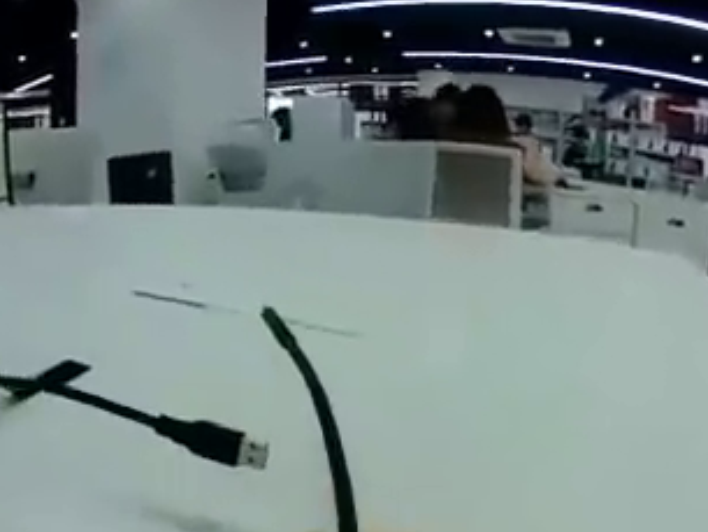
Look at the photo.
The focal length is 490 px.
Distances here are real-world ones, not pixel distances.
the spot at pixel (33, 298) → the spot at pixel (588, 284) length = 718 mm
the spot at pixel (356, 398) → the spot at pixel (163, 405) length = 133 mm
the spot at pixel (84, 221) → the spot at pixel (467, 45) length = 5038 mm
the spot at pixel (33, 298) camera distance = 522 mm
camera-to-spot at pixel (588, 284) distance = 594 mm
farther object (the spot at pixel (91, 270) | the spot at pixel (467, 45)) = the spot at pixel (467, 45)
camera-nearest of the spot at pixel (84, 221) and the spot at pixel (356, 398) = the spot at pixel (356, 398)
